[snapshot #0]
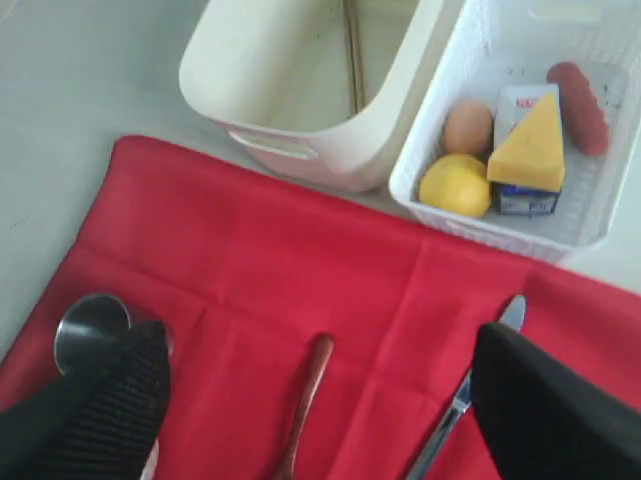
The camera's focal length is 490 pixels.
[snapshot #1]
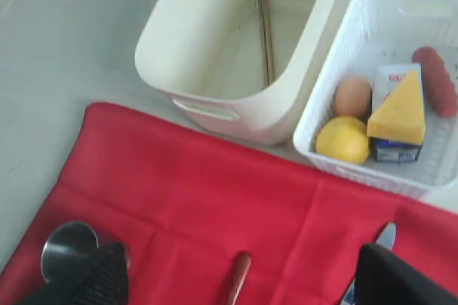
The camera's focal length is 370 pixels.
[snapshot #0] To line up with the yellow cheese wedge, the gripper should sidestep right.
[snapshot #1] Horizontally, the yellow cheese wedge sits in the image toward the right.
